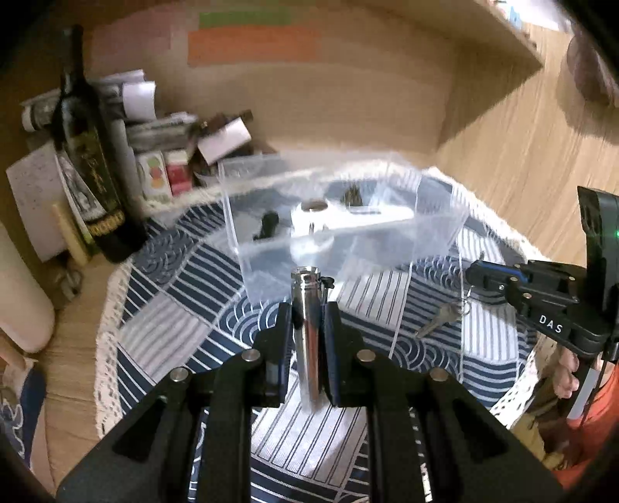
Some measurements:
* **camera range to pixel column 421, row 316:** 21.0 cm
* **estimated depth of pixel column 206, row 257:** 23.4 cm
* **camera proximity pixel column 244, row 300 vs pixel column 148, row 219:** pixel column 244, row 300
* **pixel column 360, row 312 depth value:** 21.1 cm
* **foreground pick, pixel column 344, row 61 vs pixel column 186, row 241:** pixel column 186, row 241
